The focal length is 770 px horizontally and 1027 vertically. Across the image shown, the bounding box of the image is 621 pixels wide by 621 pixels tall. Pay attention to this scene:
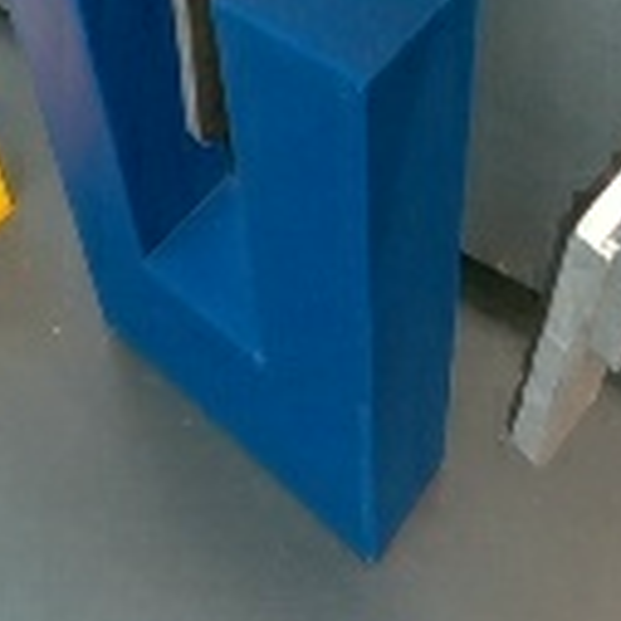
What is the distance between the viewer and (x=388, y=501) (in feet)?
0.553

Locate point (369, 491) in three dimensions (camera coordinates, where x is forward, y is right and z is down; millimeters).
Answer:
(160, 12, 29)

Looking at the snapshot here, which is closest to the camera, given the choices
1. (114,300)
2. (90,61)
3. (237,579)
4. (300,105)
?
(300,105)

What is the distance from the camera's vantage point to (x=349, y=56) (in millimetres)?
109

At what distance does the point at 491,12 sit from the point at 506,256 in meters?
0.051

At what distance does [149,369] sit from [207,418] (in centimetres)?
2.3

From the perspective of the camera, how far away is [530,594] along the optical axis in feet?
0.561

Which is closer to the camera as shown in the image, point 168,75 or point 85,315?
point 168,75

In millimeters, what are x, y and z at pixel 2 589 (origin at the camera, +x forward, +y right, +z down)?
(182, -74, 50)

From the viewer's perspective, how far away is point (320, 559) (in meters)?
0.180

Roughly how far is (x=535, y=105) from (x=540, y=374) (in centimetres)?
10.5

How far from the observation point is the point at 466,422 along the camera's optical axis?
19.8 centimetres

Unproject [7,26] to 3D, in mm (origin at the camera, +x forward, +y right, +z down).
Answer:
(317, -122, -85)

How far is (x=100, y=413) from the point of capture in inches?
8.21

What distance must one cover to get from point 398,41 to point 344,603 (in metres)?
0.101

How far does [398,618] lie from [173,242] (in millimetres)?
85

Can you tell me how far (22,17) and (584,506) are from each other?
152 mm

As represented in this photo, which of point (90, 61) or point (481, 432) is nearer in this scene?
point (90, 61)

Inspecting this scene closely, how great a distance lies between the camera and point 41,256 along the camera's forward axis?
0.244 m

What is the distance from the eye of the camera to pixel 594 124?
20.2 cm

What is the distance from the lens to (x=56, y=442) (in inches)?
8.03

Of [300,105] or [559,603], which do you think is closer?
[300,105]

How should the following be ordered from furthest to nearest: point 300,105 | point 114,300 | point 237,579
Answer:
1. point 114,300
2. point 237,579
3. point 300,105
